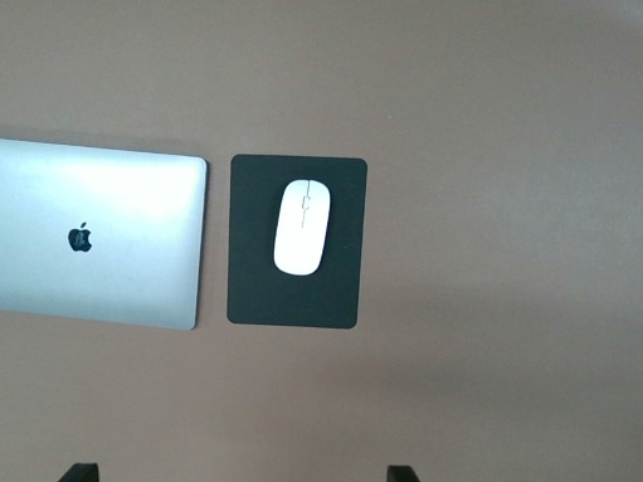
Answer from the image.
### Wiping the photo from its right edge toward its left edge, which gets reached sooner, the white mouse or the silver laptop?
the white mouse

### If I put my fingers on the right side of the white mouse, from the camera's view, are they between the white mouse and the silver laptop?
no

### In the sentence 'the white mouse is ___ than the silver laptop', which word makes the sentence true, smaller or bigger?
smaller

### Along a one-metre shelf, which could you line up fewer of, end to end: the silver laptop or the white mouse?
the silver laptop

